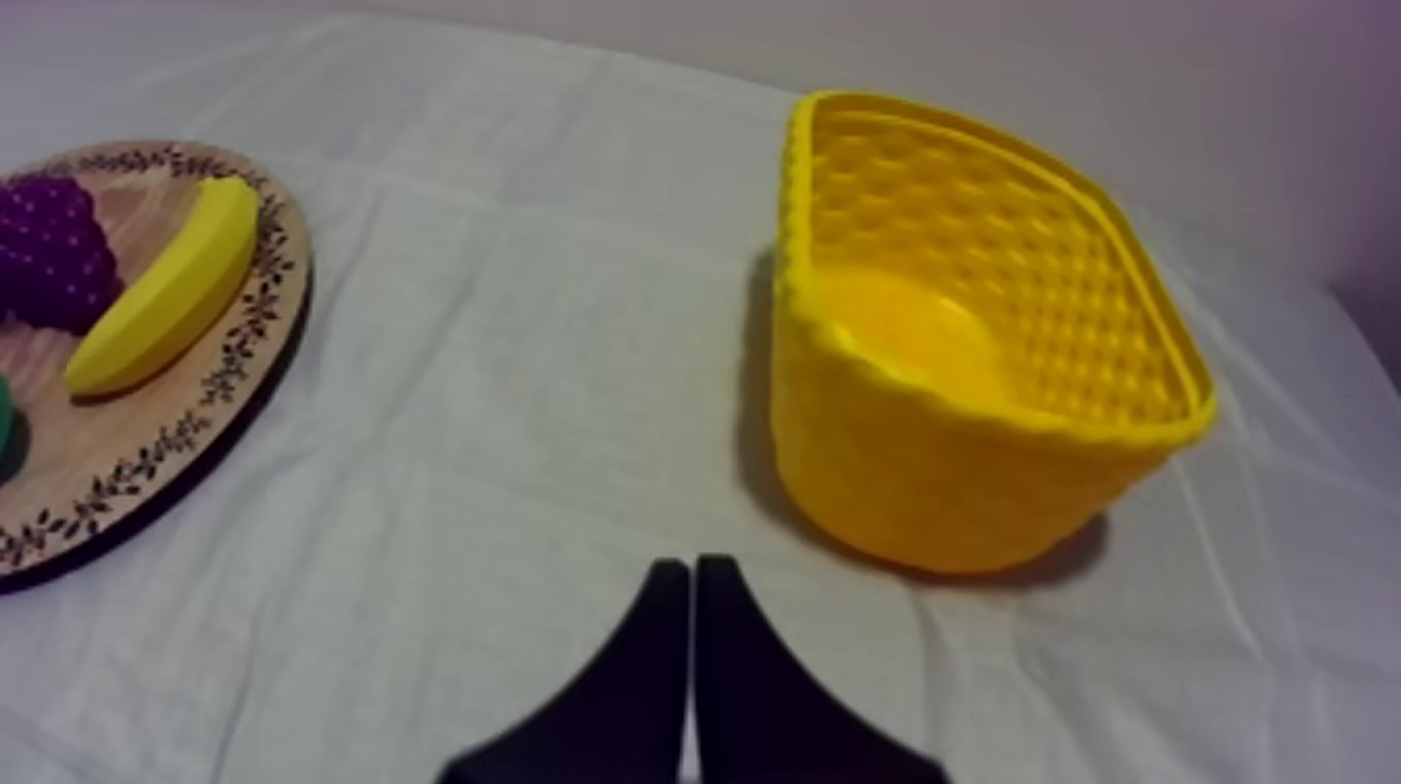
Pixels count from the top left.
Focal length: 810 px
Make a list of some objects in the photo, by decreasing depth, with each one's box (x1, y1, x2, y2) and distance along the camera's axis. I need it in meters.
- yellow plastic basket: [771, 94, 1215, 573], 0.414 m
- yellow toy banana: [65, 177, 259, 398], 0.286 m
- purple toy grapes: [0, 177, 123, 336], 0.271 m
- round wooden plate: [0, 142, 311, 586], 0.238 m

